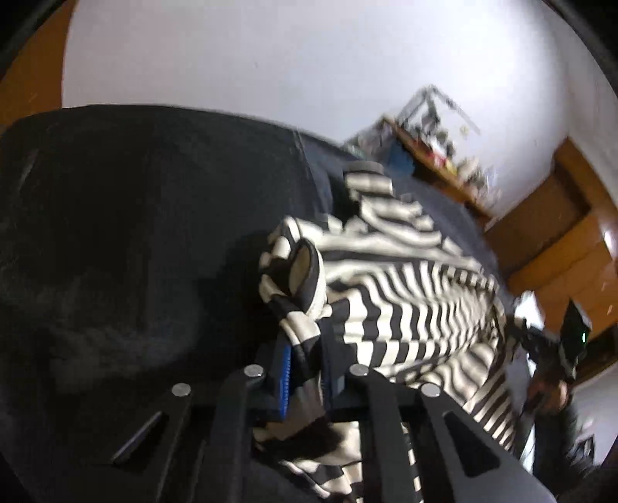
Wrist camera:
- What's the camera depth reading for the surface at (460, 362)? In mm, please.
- Approximately 213 millimetres.
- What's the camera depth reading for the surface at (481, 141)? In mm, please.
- Approximately 1662 millimetres.
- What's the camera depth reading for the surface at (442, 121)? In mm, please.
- Approximately 1451 millimetres.
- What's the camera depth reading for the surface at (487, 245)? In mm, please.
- Approximately 528 millimetres.
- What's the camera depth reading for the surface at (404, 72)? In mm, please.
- Approximately 1071 millimetres.
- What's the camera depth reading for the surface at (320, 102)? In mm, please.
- Approximately 1240 millimetres.
